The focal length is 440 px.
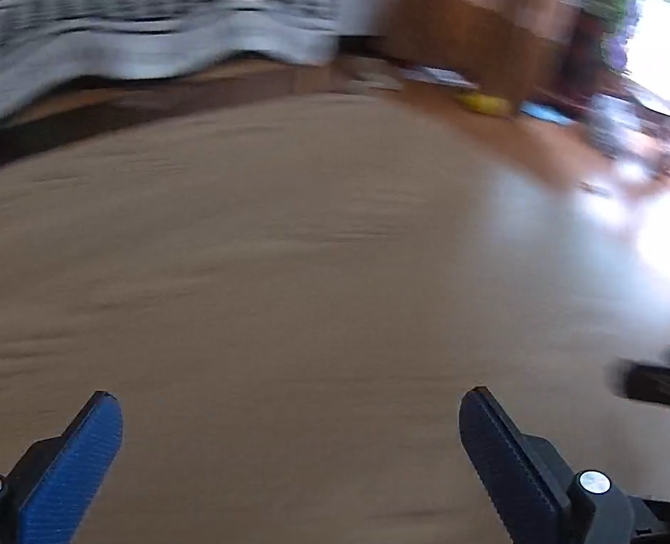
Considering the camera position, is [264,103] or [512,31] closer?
[264,103]

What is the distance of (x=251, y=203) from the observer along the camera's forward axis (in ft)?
1.041

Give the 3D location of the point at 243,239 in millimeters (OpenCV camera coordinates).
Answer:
(-60, -22, 289)

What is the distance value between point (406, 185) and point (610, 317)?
7.95 inches

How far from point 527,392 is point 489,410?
0.165 m

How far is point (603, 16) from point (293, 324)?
2470 mm

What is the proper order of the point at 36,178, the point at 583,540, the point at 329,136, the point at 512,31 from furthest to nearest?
the point at 512,31 > the point at 329,136 > the point at 36,178 > the point at 583,540

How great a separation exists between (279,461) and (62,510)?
13.1 centimetres

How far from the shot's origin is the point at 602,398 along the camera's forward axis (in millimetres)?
238

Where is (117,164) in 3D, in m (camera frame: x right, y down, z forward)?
(-0.181, -0.091, 0.331)

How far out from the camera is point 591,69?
189.5 cm

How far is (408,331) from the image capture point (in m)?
0.255

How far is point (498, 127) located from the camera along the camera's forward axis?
1672 mm

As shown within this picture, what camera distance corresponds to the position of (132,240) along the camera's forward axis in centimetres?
27.1

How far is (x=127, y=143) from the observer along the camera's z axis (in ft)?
1.167

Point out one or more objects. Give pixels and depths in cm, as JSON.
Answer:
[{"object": "tan rug", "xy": [285, 274], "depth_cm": 27.2}, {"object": "black-and-white patterned sofa", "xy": [70, 23], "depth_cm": 66.1}]

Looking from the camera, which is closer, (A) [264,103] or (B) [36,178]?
(B) [36,178]

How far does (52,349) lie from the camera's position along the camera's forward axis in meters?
0.201
